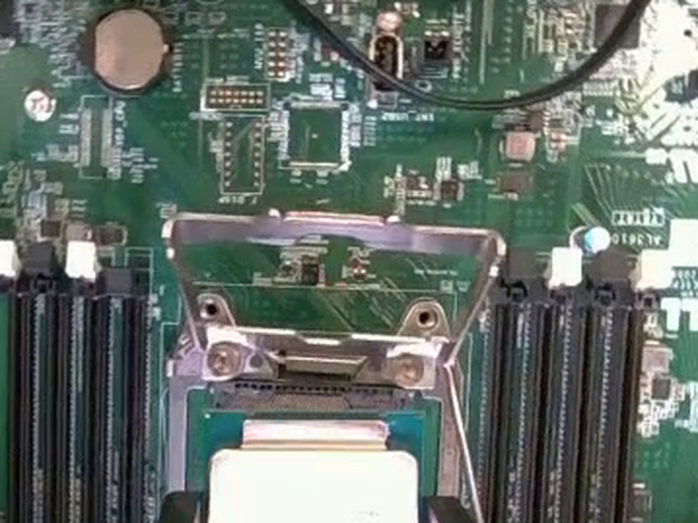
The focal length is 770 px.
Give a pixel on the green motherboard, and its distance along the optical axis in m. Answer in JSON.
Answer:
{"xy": [294, 119], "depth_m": 0.200}

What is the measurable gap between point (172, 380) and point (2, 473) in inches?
2.18

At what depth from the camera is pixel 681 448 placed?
20.6 cm

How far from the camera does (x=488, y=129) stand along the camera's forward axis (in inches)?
7.97

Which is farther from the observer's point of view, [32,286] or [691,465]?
[691,465]

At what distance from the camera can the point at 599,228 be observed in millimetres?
203

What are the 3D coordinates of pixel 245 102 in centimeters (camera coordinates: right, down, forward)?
(-2.7, -4.1, 20.0)

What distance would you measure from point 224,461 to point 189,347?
0.057 m

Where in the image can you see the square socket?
[218, 413]

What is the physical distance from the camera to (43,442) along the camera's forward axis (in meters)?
0.197

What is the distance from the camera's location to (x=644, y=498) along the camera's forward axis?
0.206 metres

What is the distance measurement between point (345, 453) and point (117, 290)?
7.1 centimetres

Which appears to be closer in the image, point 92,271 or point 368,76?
point 92,271

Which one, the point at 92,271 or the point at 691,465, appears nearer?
the point at 92,271

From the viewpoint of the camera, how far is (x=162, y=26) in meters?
0.194

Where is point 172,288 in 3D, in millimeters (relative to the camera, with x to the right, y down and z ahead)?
(-47, 7, 200)

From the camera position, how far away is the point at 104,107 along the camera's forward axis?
19.8 centimetres

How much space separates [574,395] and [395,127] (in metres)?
0.082

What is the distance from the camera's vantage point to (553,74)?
203 mm
